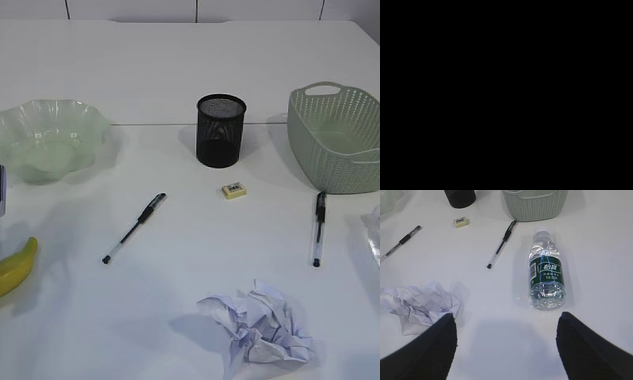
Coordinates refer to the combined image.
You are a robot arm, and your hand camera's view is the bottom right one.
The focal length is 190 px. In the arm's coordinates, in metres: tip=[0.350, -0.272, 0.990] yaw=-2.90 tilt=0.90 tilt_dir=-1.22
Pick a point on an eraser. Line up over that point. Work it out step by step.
Eraser: pixel (460, 222)
Where the gripper would land: (522, 354)
Error right in the image ~ -0.145 m
Error up in the image ~ 0.326 m
Image right, in the arm's axes = (cos(yaw), sin(yaw)) = (cos(-2.90), sin(-2.90)) = (-0.971, -0.239)
Image up, in the arm's axes = (-sin(yaw), cos(yaw)) = (0.239, -0.971)
Move = error right * image right + error up * image up = -0.145 * (-0.971, -0.239) + 0.326 * (0.239, -0.971) = (0.219, -0.282) m
Target = tip + move = (0.350, -0.272) + (0.219, -0.282) = (0.569, -0.554) m
Length of the move = sqrt(0.219**2 + (-0.282)**2) = 0.357 m
Already lined up (within 0.02 m)? 0.357 >= 0.02, so no
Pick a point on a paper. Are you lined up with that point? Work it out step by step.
Paper: pixel (417, 305)
Where the gripper would land: (522, 354)
Error right in the image ~ -0.168 m
Error up in the image ~ 0.076 m
Image right, in the arm's axes = (cos(yaw), sin(yaw)) = (cos(-2.90), sin(-2.90)) = (-0.971, -0.239)
Image up, in the arm's axes = (-sin(yaw), cos(yaw)) = (0.239, -0.971)
Move = error right * image right + error up * image up = -0.168 * (-0.971, -0.239) + 0.076 * (0.239, -0.971) = (0.181, -0.034) m
Target = tip + move = (0.350, -0.272) + (0.181, -0.034) = (0.531, -0.306) m
Length of the move = sqrt(0.181**2 + (-0.034)**2) = 0.184 m
Lined up (within 0.02 m)? 0.184 >= 0.02, so no
